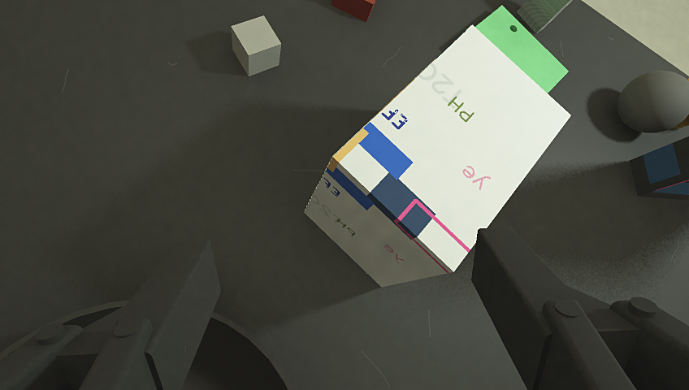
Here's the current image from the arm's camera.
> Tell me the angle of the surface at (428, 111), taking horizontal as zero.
0°
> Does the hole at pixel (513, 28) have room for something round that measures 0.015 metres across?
nope
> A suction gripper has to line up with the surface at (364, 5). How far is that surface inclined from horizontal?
89°
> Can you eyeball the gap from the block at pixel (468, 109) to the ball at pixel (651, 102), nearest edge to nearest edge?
0.168 metres
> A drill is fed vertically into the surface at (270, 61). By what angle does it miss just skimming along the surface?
0°
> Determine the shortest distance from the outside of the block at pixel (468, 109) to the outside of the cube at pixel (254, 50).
0.100 metres
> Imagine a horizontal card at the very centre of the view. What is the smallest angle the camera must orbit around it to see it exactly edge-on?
69°
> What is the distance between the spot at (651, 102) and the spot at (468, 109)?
0.246 metres
